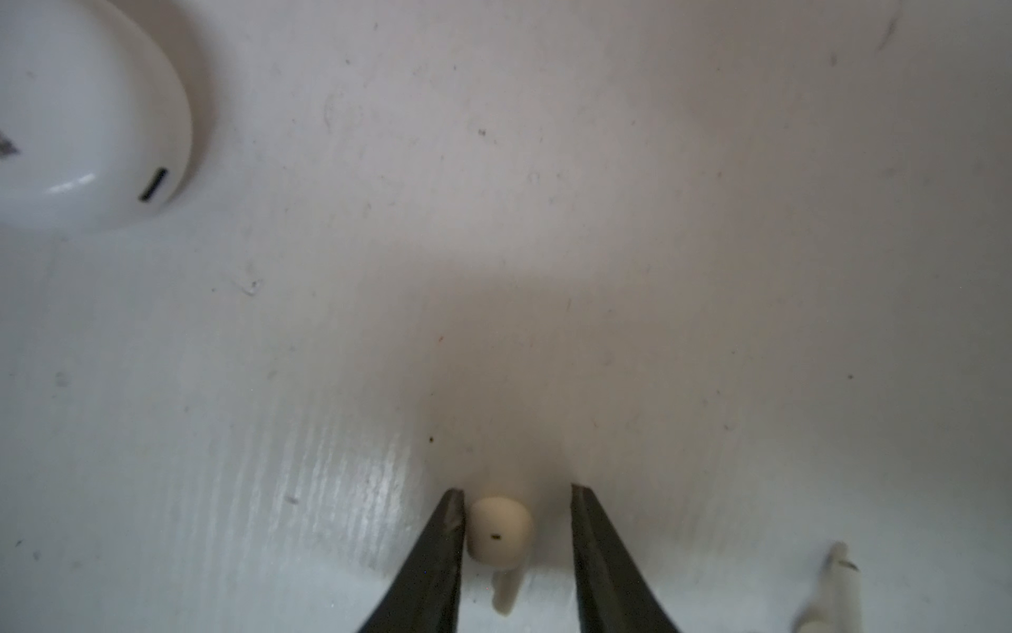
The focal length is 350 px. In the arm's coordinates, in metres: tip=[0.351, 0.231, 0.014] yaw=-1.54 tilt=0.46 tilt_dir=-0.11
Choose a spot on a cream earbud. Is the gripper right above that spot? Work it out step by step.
Cream earbud: pixel (500, 534)
Going straight down, the gripper lands at: (516, 512)
Error right in the image ≈ -0.005 m
Error up in the image ≈ -0.004 m
Image right, in the arm's axes = (cos(yaw), sin(yaw)) = (cos(-1.54), sin(-1.54)) = (0.031, -1.000)
Image up, in the arm's axes = (-sin(yaw), cos(yaw)) = (1.000, 0.031)
Move = error right · image right + error up · image up = -0.005 · (0.031, -1.000) + (-0.004) · (1.000, 0.031) = (-0.004, 0.005) m
Target = tip + move = (0.351, 0.231) + (-0.004, 0.005) = (0.347, 0.236) m
Length of the move = √((-0.004)² + 0.005²) = 0.006 m
Lined up (within 0.02 m)? 0.006 < 0.02, so yes
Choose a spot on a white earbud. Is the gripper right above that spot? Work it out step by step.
White earbud: pixel (833, 581)
Going straight down, the gripper lands at: (516, 512)
Error right in the image ≈ 0.094 m
Error up in the image ≈ -0.023 m
Image right, in the arm's axes = (cos(yaw), sin(yaw)) = (cos(-1.54), sin(-1.54)) = (0.031, -1.000)
Image up, in the arm's axes = (-sin(yaw), cos(yaw)) = (1.000, 0.031)
Move = error right · image right + error up · image up = 0.094 · (0.031, -1.000) + (-0.023) · (1.000, 0.031) = (-0.020, -0.095) m
Target = tip + move = (0.351, 0.231) + (-0.020, -0.095) = (0.331, 0.136) m
Length of the move = √((-0.020)² + (-0.095)²) = 0.097 m
Lined up (within 0.02 m)? 0.097 ≥ 0.02, so no
